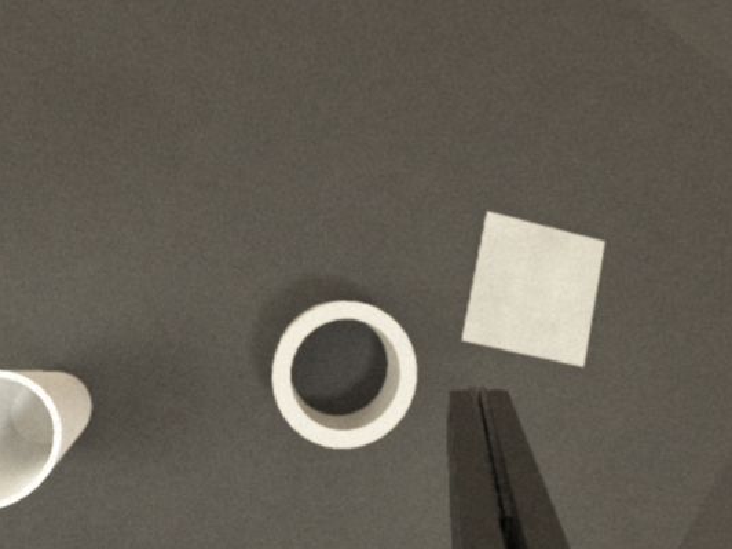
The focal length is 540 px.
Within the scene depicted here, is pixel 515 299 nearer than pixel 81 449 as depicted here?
No

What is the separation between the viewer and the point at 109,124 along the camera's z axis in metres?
0.41

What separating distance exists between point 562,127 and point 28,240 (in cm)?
42.8

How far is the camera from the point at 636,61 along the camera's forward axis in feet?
1.55

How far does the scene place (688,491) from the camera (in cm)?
46.1

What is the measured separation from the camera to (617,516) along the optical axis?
1.480ft

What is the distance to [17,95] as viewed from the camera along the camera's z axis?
39.9 centimetres

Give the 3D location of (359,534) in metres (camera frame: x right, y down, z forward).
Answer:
(-0.004, 0.197, 0.421)

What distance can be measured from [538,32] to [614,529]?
0.42 m

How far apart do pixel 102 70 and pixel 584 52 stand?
0.40 m

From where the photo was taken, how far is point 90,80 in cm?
40.6

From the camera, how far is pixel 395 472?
0.43 metres

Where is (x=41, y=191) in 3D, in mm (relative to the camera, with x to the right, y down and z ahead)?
(-234, -60, 399)

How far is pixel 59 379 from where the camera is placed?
0.36 meters

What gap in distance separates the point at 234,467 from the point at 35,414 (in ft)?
0.46

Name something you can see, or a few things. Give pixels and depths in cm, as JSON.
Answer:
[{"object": "tile", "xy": [533, 289], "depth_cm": 44.7}, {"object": "cup", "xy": [7, 432], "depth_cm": 37.8}]
